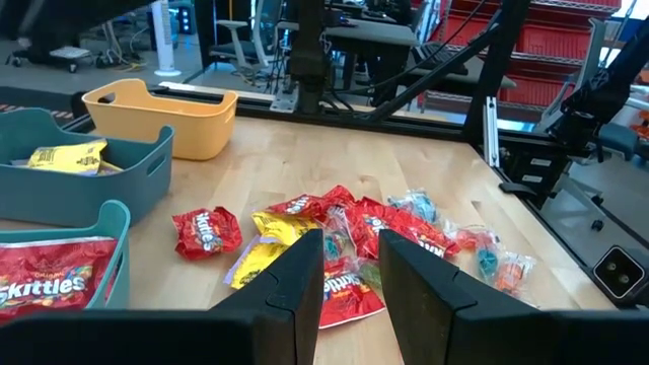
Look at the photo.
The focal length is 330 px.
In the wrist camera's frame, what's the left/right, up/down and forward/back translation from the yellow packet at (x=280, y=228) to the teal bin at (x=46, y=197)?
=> left 8.7 inches, up 1.4 inches, back 1.9 inches
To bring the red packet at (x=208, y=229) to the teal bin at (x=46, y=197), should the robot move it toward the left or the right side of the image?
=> left
